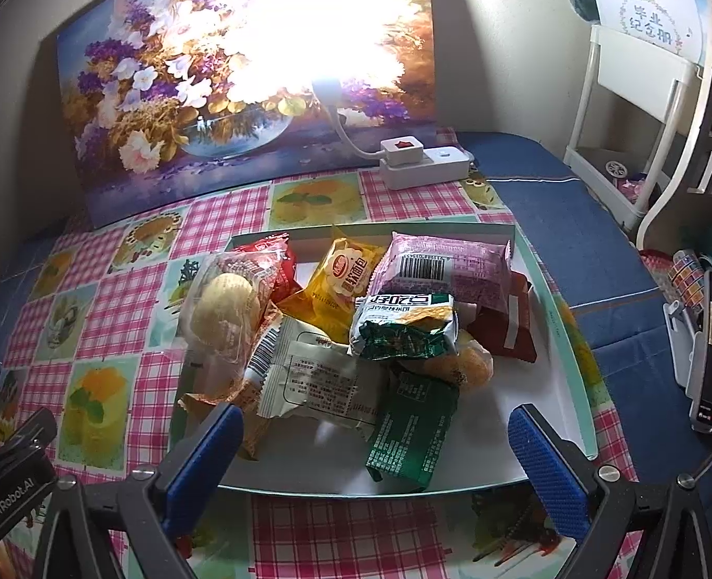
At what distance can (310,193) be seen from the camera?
39.4 cm

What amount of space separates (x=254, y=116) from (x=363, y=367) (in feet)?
1.19

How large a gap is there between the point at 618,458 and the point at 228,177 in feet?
1.82

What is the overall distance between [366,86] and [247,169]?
0.20 meters

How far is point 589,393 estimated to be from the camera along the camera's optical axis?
0.20m

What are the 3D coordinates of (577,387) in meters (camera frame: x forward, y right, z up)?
(0.183, 0.160, -0.069)

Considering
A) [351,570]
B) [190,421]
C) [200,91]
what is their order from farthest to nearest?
1. [200,91]
2. [190,421]
3. [351,570]

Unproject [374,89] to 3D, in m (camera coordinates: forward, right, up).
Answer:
(0.366, 0.021, 0.268)

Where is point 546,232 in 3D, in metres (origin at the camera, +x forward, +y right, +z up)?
(0.324, 0.222, 0.071)

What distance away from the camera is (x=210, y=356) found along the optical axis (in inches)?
7.60

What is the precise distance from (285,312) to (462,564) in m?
0.21

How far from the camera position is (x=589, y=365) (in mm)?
216

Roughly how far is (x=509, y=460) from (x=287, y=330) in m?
0.18

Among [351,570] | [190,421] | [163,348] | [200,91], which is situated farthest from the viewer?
[200,91]

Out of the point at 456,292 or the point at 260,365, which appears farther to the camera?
the point at 456,292

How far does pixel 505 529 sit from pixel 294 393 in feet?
0.55

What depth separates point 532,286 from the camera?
25.9 centimetres

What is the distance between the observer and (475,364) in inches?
7.65

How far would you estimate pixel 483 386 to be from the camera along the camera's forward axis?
0.22 meters

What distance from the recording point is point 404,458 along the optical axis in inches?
6.56

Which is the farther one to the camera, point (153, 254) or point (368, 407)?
point (153, 254)

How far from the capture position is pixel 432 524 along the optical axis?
0.16 metres

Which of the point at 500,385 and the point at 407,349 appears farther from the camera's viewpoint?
the point at 500,385
